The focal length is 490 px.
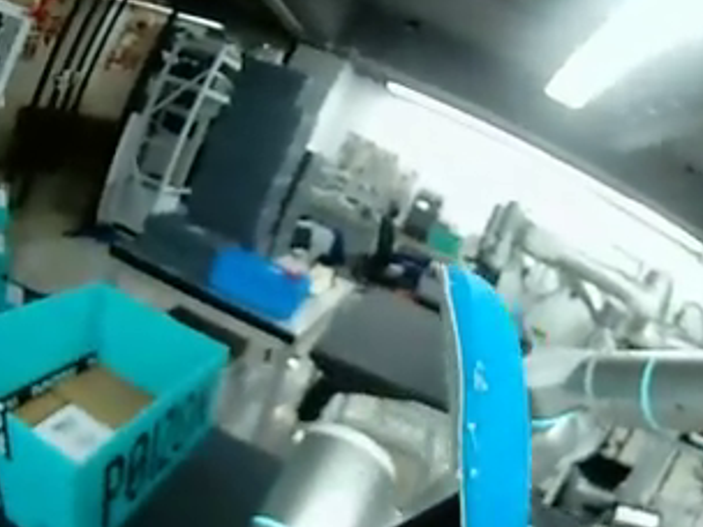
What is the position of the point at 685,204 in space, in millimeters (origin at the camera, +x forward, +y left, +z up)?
(4327, -3487, 742)

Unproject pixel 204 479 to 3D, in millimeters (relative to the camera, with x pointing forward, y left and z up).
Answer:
(681, 244, -315)

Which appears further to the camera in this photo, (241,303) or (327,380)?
(241,303)

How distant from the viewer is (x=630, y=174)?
4.434m

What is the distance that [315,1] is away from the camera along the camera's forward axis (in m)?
4.494

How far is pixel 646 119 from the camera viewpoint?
3.559 metres

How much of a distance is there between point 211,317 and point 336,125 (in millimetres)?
3996

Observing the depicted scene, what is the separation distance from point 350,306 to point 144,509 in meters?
1.586

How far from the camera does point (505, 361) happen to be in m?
0.088

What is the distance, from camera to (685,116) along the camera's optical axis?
9.608 ft

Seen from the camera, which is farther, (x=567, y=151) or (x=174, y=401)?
(x=567, y=151)

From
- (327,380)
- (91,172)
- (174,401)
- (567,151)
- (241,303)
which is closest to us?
(174,401)

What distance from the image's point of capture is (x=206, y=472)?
0.698m

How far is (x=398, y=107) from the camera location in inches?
200.99

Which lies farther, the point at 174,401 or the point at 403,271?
the point at 403,271

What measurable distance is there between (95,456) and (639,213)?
5367 millimetres

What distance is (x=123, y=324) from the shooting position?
835 millimetres

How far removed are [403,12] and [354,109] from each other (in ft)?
4.186

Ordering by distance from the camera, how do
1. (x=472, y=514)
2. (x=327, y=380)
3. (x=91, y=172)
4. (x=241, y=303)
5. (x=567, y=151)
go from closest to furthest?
(x=472, y=514), (x=327, y=380), (x=241, y=303), (x=91, y=172), (x=567, y=151)

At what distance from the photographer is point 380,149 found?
16.859ft

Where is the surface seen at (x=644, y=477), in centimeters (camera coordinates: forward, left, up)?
(174.3, -127.0, -95.5)

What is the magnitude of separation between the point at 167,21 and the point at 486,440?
511.5 cm

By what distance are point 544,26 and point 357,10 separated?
7.087 ft
